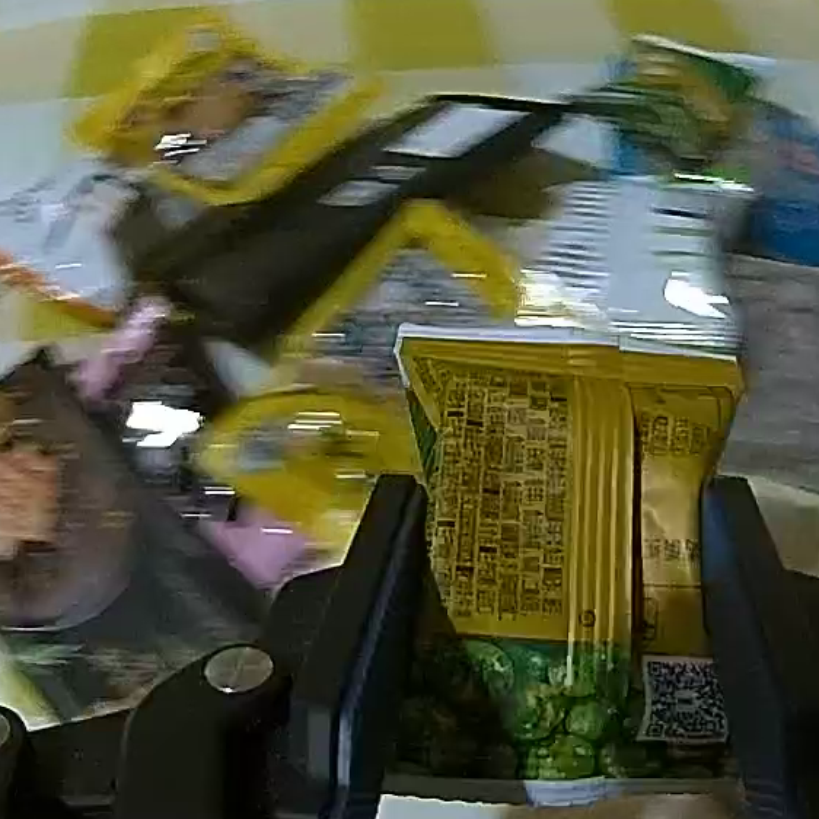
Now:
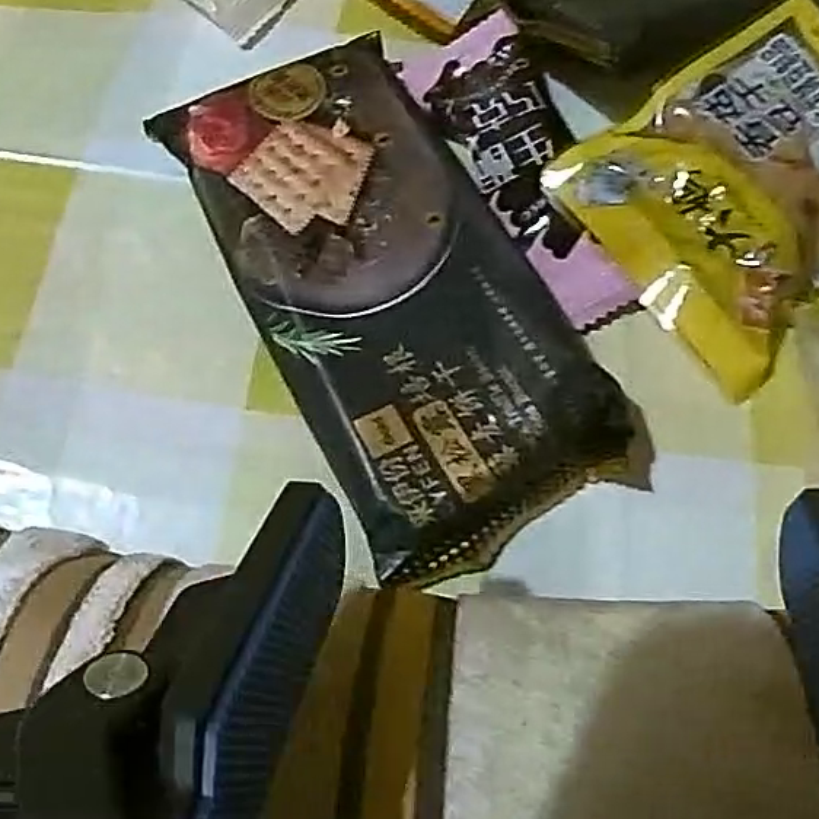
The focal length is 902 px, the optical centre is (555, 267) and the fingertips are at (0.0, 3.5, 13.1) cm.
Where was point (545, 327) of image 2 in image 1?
[229, 600]
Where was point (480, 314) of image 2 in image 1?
[164, 604]
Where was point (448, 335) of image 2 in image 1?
[145, 629]
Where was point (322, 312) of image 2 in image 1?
[45, 627]
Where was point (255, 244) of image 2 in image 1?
out of view
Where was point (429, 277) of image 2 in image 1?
[125, 576]
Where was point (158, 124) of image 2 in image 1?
out of view
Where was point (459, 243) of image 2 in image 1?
[141, 539]
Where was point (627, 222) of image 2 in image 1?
[284, 483]
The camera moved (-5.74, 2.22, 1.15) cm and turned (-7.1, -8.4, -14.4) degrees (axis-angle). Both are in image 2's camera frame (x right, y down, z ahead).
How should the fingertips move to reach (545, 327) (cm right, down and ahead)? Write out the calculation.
Match in image 1: (229, 600)
Lens distortion: too large to triangulate
Estimated depth ≈ 19.1 cm
Right of the camera = (x - centre x) × depth / focal length = (545 - 555) × 19.1 / 902 = -0.2 cm
Down from the camera = (y - centre y) × depth / focal length = (327 - 267) × 19.1 / 902 = 1.3 cm
From the fingertips = (right, down, depth) - fingertips = (-0.2, 1.3, 19.1) - (0.0, 3.5, 13.1) = (-0.2, -2.2, 6.0) cm
Between the fingers? no
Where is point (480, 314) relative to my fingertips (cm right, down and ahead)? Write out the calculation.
Match in image 1: (164, 604)
Lens distortion: too large to triangulate
Estimated depth ≈ 18.9 cm
Right of the camera = (x - centre x) × depth / focal length = (480 - 555) × 18.9 / 902 = -1.6 cm
Down from the camera = (y - centre y) × depth / focal length = (314 - 267) × 18.9 / 902 = 1.0 cm
From the fingertips = (right, down, depth) - fingertips = (-1.6, 1.0, 18.9) - (0.0, 3.5, 13.1) = (-1.6, -2.5, 5.8) cm
Between the fingers? no
